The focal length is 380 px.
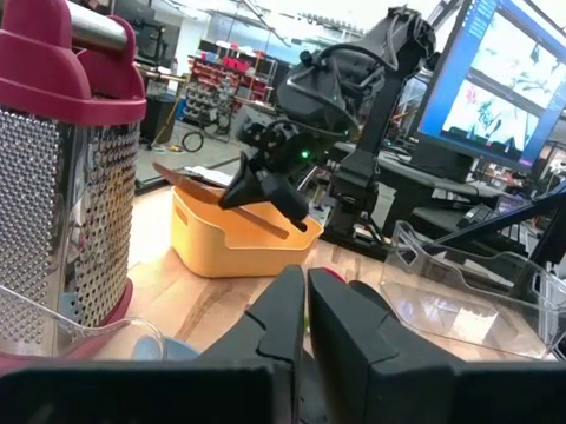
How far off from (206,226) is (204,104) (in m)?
3.906

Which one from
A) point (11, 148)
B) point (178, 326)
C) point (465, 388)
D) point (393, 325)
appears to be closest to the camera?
point (465, 388)

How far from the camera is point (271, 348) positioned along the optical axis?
0.062m

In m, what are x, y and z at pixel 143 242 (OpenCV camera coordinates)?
(-0.197, 0.042, 0.532)

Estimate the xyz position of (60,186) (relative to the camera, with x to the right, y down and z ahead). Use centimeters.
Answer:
(-14.6, -1.7, 24.6)

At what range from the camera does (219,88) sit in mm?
4105

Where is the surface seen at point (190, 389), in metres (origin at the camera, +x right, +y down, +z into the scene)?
(-0.009, 0.017, 0.035)

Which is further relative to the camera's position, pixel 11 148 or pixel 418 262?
pixel 418 262

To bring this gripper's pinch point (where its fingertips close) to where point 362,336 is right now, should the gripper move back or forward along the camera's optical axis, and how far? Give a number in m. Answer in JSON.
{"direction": "back", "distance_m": 0.043}

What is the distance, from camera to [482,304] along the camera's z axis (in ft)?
1.802

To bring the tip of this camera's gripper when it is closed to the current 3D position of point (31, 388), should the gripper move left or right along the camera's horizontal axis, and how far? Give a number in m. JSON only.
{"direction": "left", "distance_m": 0.030}

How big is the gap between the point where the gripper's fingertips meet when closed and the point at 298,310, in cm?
3.1

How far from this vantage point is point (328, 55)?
0.435 meters

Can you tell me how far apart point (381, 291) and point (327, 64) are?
0.366 m

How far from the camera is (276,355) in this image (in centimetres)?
6.0

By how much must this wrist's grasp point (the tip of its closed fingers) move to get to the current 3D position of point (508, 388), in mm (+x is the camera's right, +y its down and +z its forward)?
(15, -3, -73)

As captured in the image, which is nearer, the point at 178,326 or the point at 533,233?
the point at 178,326

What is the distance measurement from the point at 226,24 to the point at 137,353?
4474mm

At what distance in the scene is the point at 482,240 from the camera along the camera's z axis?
2.603ft

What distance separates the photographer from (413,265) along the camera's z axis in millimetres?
563

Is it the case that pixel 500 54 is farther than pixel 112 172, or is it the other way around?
pixel 500 54

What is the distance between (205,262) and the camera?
19.07 inches

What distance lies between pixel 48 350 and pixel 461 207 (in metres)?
1.141

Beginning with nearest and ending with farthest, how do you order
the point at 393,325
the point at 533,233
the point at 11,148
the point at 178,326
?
1. the point at 393,325
2. the point at 11,148
3. the point at 178,326
4. the point at 533,233

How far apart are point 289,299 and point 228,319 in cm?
36.2

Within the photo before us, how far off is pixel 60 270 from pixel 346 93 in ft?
1.162

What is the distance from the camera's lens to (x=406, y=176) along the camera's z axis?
110.1 cm
